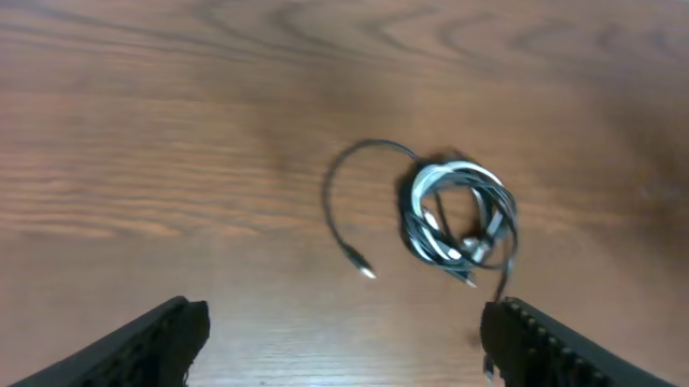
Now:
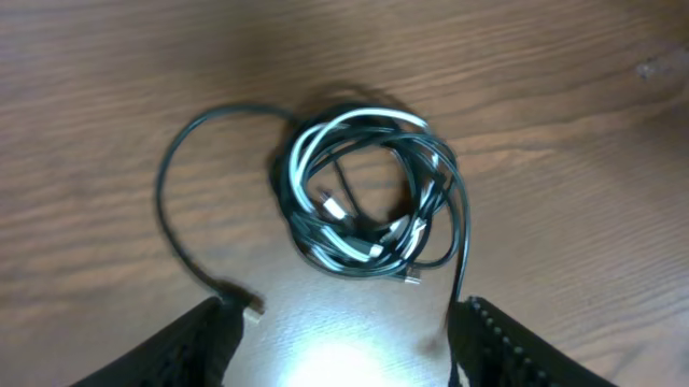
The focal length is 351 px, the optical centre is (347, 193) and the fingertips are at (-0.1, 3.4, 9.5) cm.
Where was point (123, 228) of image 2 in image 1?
[299, 195]
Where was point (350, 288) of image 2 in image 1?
[428, 277]
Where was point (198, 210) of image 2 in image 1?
[347, 198]
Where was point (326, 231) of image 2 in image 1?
[427, 231]
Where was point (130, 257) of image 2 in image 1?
[300, 215]
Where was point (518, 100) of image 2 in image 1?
[555, 188]
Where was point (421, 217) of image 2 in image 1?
[487, 242]
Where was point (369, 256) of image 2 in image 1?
[448, 257]
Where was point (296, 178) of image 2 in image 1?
[416, 194]
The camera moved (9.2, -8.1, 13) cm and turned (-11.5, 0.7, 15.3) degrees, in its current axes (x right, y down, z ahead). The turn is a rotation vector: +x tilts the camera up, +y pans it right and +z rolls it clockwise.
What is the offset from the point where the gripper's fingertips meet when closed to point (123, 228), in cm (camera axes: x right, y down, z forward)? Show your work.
In image 1: (299, 195)
Lens distortion: small
Without the rotation = (299, 195) rotated by (11.5, -0.7, -15.3) degrees = (287, 138)
Parallax in x = 287 − 123 = 164 px
Pixels from centre = 287 − 347 = -60 px
Depth = (focal length × move right − pixels from centre × move ahead) / parallax = (351 × 9.2 − (-60) × 13) / 164 = (3229.2 − (-780)) / 164 = 4009.2 / 164 = 24.4 cm
Right of the camera ≈ -15.7 cm
Down from the camera ≈ 2.4 cm
From the fingertips = (right, down, depth) − fingertips = (-15.7, 2.4, 24.4) − (-0.1, 3.4, 9.5) = (-15.6, -1.0, 14.9) cm
Would closing now pinch that exact spot? no
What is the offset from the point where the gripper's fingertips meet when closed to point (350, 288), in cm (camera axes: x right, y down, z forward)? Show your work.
In image 1: (428, 277)
Lens distortion: small
Without the rotation = (428, 277) rotated by (11.5, -0.7, -15.3) degrees = (431, 183)
Parallax in y = 183 − 288 = -105 px
Pixels from centre = 183 − 193 = -10 px
Depth = (focal length × move down − pixels from centre × move ahead) / parallax = (351 × (-8.1) − (-10) × 13) / (-105) = (-2843.1 − (-130)) / (-105) = -2713.1 / (-105) = 25.8 cm
Right of the camera = (x − centre x) × depth / focal length = (350 − 347) × 25.8 / 351 = 0.2 cm
Down from the camera = (y − centre y) × depth / focal length = (288 − 193) × 25.8 / 351 = 7.0 cm
From the fingertips = (right, down, depth) − fingertips = (0.2, 7.0, 25.8) − (-0.1, 3.4, 9.5) = (0.3, 3.6, 16.3) cm
Would closing now pinch that exact spot? no
